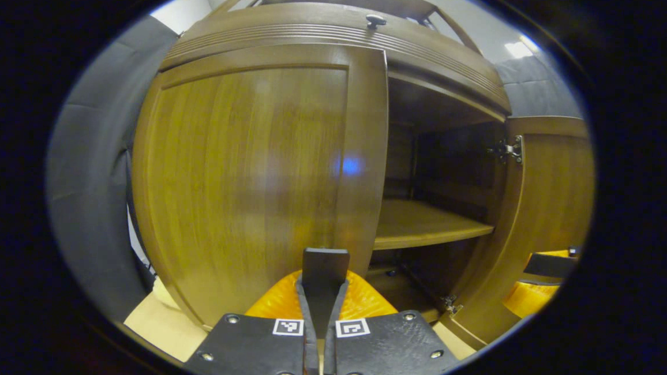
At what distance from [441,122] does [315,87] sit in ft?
1.182

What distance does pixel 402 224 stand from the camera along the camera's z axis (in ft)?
0.867

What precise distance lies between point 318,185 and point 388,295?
0.501 meters

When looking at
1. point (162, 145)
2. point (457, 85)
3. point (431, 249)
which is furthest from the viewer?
point (431, 249)

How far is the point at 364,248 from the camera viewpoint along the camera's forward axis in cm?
15.4

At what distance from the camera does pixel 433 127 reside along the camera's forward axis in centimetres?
43.6

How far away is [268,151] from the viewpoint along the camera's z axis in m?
0.137

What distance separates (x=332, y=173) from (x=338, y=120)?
4.8 cm

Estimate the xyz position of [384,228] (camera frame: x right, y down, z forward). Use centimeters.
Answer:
(7.2, 6.4, 24.6)

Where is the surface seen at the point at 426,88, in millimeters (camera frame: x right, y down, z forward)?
(131, -151, 194)

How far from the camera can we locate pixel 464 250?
0.311 meters

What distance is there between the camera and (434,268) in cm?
40.8

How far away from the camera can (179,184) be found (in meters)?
0.132

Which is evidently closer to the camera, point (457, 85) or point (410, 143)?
point (457, 85)

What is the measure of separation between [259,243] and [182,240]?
0.095 m

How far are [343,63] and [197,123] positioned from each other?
146mm

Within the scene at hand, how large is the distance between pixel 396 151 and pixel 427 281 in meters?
0.461

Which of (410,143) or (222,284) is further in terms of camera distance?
(410,143)

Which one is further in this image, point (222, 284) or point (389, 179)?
point (389, 179)

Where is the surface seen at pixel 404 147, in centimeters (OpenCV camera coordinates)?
(23.1, -14.5, 55.4)

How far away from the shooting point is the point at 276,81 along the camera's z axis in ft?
0.415

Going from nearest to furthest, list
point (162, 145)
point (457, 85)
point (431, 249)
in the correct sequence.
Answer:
point (162, 145), point (457, 85), point (431, 249)

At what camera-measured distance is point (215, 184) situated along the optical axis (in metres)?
0.137
